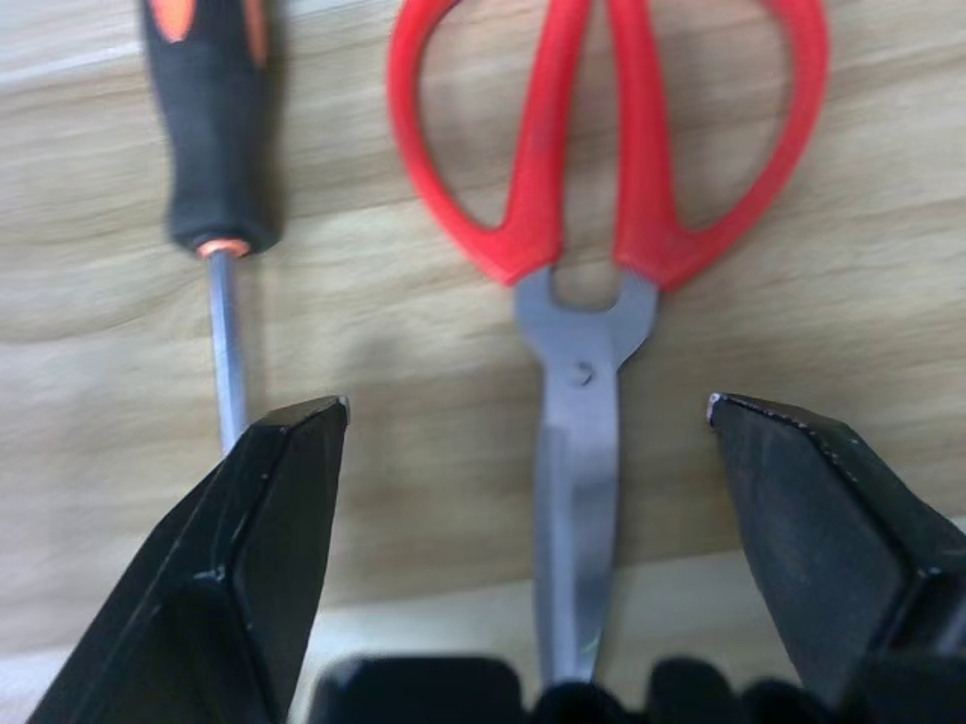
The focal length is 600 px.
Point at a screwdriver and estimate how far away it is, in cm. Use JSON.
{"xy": [206, 44], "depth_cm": 12.2}
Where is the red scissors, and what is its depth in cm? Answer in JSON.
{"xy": [581, 347], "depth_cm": 11.2}
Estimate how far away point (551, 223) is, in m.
0.118
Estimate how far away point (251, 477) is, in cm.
7.0
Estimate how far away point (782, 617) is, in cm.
8.1
